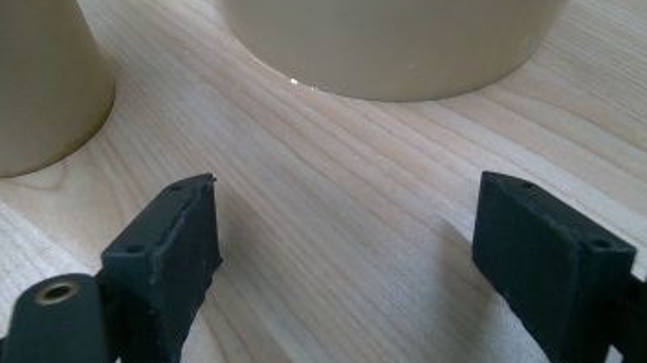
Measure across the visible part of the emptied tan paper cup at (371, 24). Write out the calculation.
Real size ≈ 10.6 cm
Edges: (230, 24), (550, 24)
Size in the image = 550 − 230 = 320 px
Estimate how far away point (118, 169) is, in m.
0.118
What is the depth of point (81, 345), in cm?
4.6
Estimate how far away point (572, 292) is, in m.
0.062
